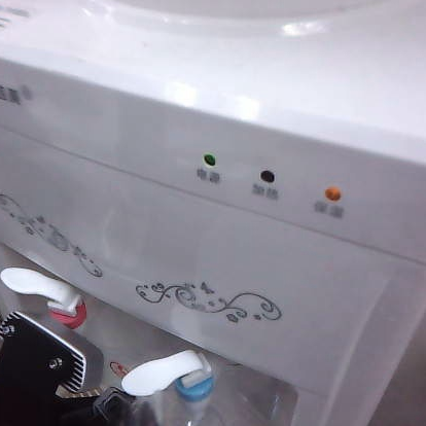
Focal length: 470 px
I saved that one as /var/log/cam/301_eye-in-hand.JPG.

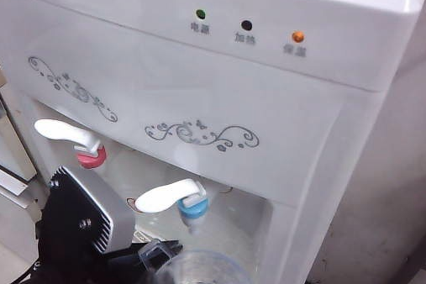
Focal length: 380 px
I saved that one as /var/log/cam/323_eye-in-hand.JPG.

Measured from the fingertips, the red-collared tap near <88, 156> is 0.252m away.
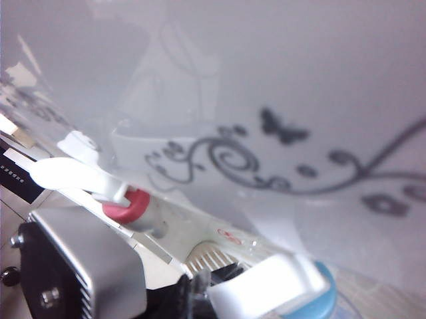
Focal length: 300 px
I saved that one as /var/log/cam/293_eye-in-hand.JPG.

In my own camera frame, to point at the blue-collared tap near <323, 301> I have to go down.
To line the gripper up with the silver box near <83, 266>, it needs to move 0.035m to the left.
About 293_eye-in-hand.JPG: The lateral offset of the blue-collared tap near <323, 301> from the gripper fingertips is 0.045m to the right.
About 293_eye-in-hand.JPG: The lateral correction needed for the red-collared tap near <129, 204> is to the left.
